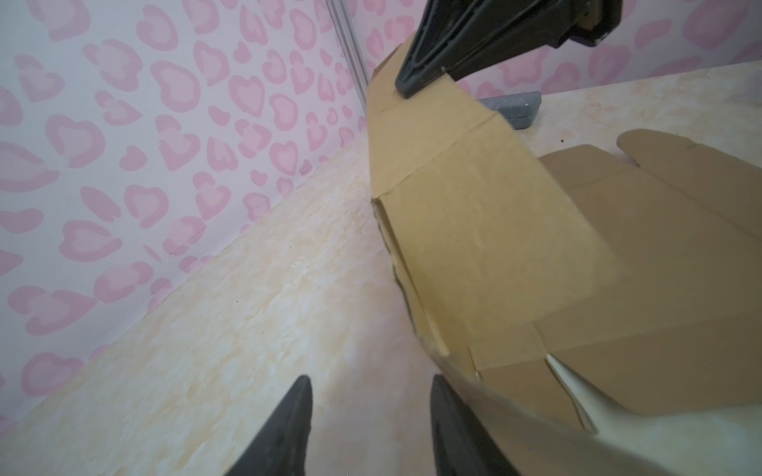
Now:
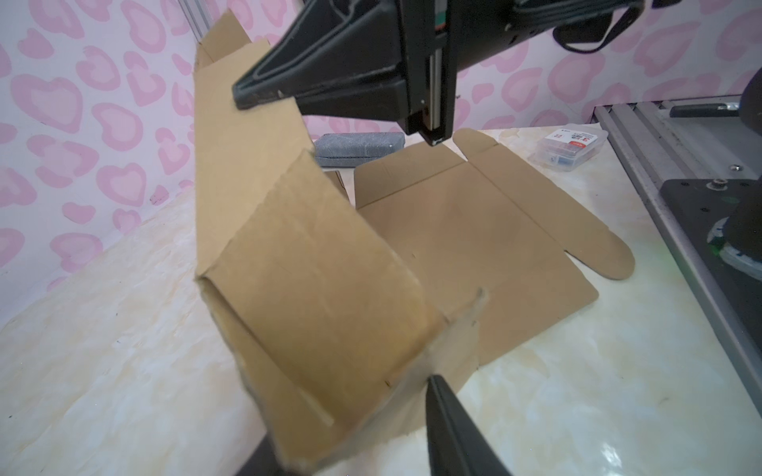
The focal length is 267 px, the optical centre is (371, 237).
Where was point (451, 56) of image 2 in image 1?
moved
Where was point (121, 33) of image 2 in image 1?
[289, 36]
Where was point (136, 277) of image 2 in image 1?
[299, 224]
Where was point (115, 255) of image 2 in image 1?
[281, 209]
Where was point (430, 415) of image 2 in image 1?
on the gripper
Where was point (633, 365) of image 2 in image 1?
out of view
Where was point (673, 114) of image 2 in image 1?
out of view
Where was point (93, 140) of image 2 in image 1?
[269, 122]
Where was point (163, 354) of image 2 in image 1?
[328, 273]
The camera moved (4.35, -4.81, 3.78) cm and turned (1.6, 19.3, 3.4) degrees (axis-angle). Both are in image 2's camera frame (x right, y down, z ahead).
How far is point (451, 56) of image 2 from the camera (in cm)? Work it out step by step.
Same point in image 1: it moved, so can't triangulate
Depth by eye ≈ 11.9 cm
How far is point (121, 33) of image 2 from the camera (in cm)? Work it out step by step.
Same point in image 1: (289, 36)
Lens distortion: small, but non-square pixels can throw off triangulation
Depth by eye ≈ 45.4 cm
